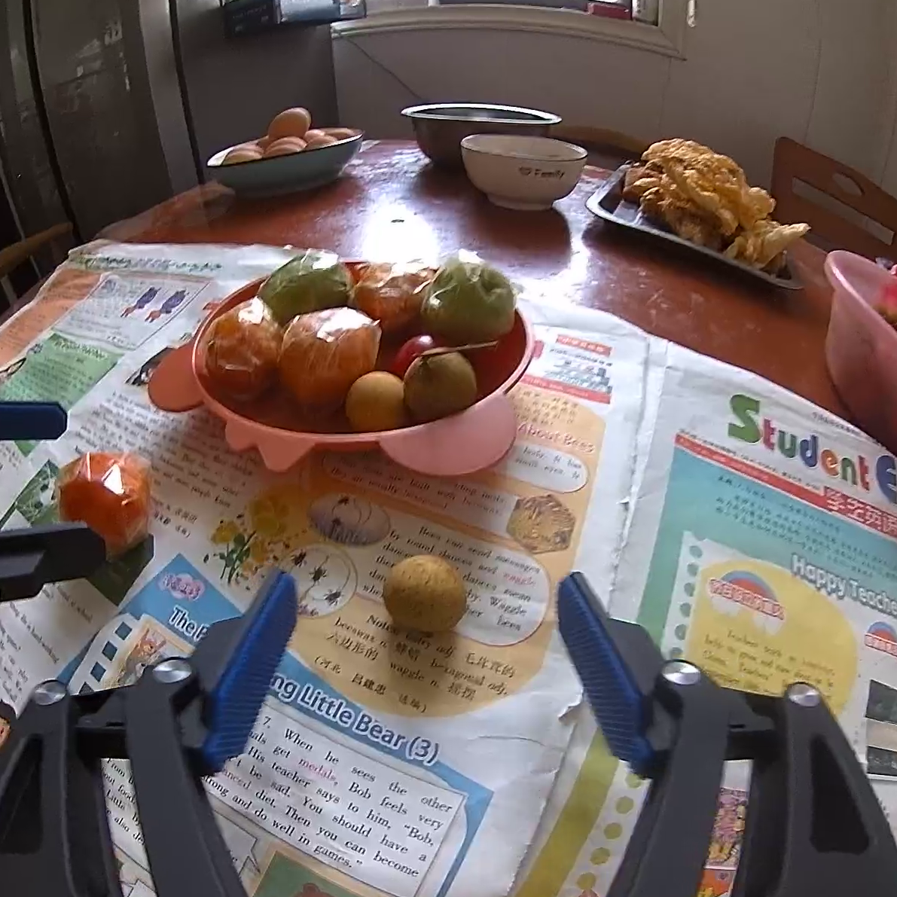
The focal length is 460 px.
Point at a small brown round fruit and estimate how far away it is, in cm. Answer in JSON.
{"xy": [423, 593], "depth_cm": 12.3}
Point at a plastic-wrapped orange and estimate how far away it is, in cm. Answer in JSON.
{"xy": [105, 501], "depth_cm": 13.3}
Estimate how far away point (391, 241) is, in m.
0.32
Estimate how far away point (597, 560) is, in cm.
14.8
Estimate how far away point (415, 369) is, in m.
0.16
